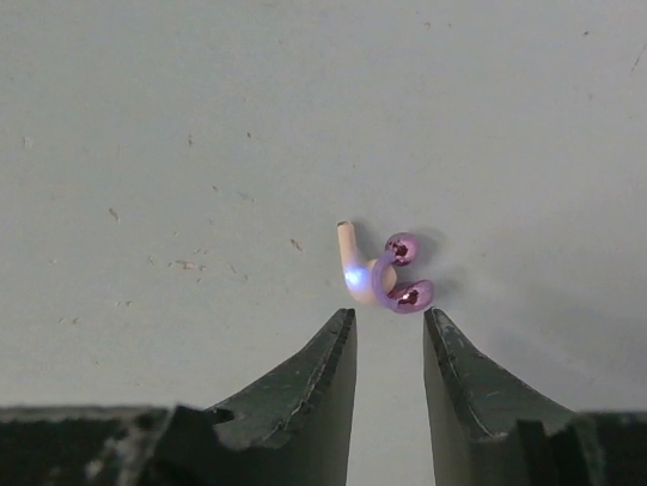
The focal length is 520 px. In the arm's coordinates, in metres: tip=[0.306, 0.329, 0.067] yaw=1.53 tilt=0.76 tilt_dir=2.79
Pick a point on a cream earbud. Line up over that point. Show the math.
Cream earbud: at (359, 267)
Spot straight below the gripper: (358, 290)
Error right in the picture ≈ 0.001 m
Error up in the picture ≈ 0.008 m
Picture right, in the arm's axes = (cos(yaw), sin(yaw)) = (cos(1.53), sin(1.53)) = (0.041, 0.999)
Picture up, in the arm's axes = (-sin(yaw), cos(yaw)) = (-0.999, 0.041)
Move = error right · picture right + error up · picture up = 0.001 · (0.041, 0.999) + 0.008 · (-0.999, 0.041) = (-0.008, 0.001) m
New position = tip + move = (0.306, 0.329) + (-0.008, 0.001) = (0.298, 0.330) m
Length of the move = √((-0.008)² + 0.001²) = 0.008 m
Lined up to begin with (within 0.02 m)? 0.008 < 0.02, so yes
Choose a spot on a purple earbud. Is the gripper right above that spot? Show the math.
Purple earbud: at (410, 298)
Spot straight below the gripper: (358, 290)
Error right in the picture ≈ 0.018 m
Error up in the picture ≈ -0.004 m
Picture right, in the arm's axes = (cos(yaw), sin(yaw)) = (cos(1.53), sin(1.53)) = (0.041, 0.999)
Picture up, in the arm's axes = (-sin(yaw), cos(yaw)) = (-0.999, 0.041)
Move = error right · picture right + error up · picture up = 0.018 · (0.041, 0.999) + (-0.004) · (-0.999, 0.041) = (0.005, 0.018) m
New position = tip + move = (0.306, 0.329) + (0.005, 0.018) = (0.311, 0.347) m
Length of the move = √(0.005² + 0.018²) = 0.019 m
Lined up (within 0.02 m)? 0.019 < 0.02, so yes
